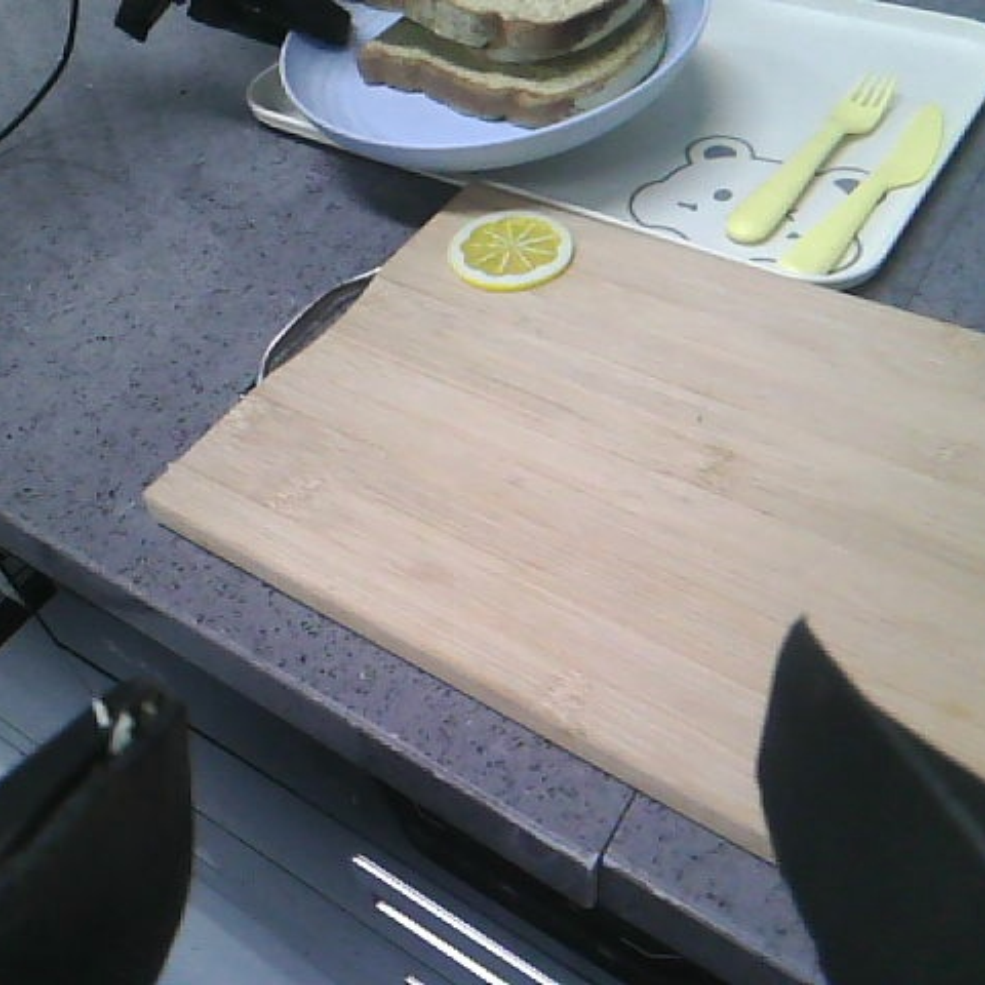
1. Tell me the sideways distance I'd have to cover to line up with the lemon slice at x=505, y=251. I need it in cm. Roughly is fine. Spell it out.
Two centimetres to the right.
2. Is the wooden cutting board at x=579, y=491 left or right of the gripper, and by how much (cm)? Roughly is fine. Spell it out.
Four centimetres to the right.
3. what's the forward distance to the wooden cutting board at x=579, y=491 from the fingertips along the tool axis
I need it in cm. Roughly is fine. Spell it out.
Twenty-five centimetres.
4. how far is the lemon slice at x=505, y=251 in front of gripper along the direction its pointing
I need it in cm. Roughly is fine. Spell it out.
Thirty-eight centimetres.
